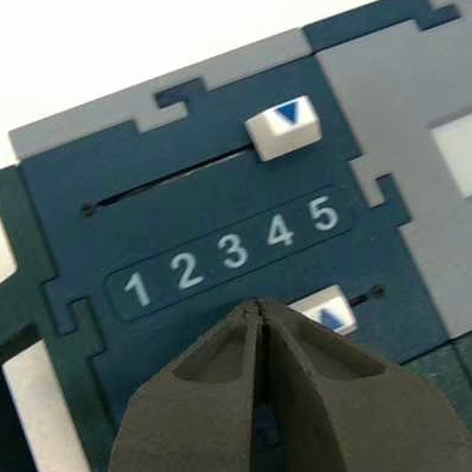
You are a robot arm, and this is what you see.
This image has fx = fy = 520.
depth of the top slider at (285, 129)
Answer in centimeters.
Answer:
14.7 centimeters
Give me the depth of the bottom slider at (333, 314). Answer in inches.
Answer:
5.7 inches
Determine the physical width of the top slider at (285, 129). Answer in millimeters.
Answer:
20 millimeters
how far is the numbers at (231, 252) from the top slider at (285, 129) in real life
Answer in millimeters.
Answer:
39 millimeters
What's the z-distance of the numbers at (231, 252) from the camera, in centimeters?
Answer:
15.4 centimeters
